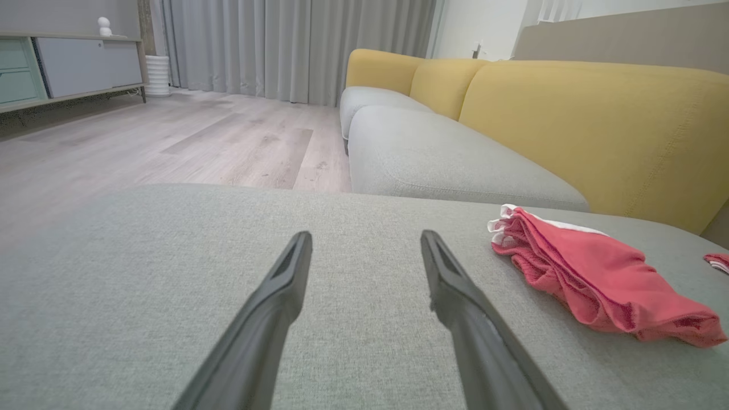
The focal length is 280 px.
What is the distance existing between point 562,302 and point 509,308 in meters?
0.055

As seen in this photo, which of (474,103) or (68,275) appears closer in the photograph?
(68,275)

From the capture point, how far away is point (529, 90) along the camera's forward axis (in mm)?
1030

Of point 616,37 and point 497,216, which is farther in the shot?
point 616,37

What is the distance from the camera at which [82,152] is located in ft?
4.229

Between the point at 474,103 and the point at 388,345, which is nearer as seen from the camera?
the point at 388,345

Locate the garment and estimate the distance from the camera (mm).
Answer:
(597,278), 226 mm

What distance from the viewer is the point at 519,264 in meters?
0.272

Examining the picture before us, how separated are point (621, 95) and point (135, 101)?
319.0 centimetres

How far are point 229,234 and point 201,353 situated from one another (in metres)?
0.136

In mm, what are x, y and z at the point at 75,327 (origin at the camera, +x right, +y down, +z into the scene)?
(-194, 74, 177)

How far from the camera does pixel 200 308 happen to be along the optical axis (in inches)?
7.93

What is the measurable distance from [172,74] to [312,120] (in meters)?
1.931

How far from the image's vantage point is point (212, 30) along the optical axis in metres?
2.981

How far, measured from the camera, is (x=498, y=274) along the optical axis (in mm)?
275

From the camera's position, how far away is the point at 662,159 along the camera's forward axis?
1.966 ft

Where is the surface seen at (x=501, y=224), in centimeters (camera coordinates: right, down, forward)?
(15.3, 0.8, 30.9)

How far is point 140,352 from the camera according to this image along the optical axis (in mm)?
168
